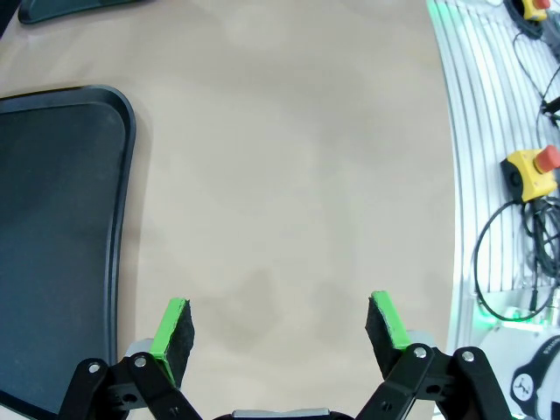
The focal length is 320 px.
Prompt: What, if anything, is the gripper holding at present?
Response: Nothing.

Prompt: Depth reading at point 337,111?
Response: about 0.285 m

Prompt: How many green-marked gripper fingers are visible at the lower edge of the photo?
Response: There are two green-marked gripper fingers visible.

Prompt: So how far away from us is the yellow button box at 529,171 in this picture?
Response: about 0.383 m

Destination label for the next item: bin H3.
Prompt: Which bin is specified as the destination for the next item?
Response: The specified destination is bin H3.

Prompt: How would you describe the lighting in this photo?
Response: The scene is brightly lit.

